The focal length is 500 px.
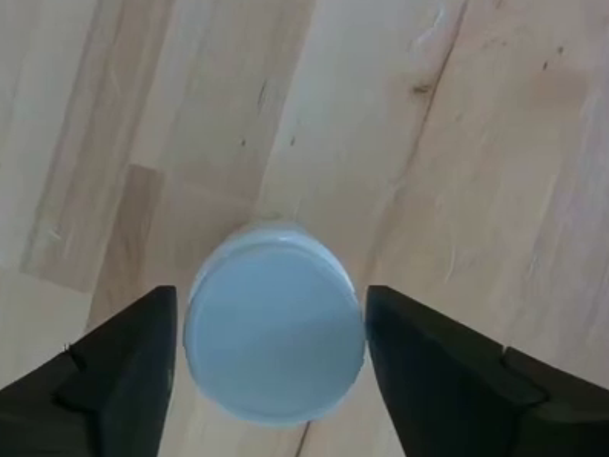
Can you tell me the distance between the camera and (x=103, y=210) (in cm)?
16.2

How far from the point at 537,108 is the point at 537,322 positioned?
2.73 inches

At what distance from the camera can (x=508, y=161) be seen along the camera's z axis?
169 millimetres

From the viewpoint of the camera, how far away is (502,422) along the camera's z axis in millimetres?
65

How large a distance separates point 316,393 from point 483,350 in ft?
0.112

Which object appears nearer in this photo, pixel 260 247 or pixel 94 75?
pixel 260 247

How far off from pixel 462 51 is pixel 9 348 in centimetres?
18.3

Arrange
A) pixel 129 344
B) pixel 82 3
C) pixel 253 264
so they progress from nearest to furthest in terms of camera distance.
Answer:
pixel 129 344
pixel 253 264
pixel 82 3

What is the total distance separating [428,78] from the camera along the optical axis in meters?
0.165

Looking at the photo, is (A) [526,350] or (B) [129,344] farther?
(A) [526,350]

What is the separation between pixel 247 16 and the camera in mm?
160

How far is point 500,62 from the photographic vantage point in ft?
0.546

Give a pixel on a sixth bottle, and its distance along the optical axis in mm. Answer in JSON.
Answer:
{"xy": [273, 342], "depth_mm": 96}

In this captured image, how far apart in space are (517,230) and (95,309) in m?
0.143

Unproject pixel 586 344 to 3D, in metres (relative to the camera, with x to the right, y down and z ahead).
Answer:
(0.091, 0.038, 0.175)

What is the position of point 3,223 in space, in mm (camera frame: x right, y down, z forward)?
(-104, -2, 160)

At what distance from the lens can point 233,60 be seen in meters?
0.161

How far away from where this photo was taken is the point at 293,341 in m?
0.096
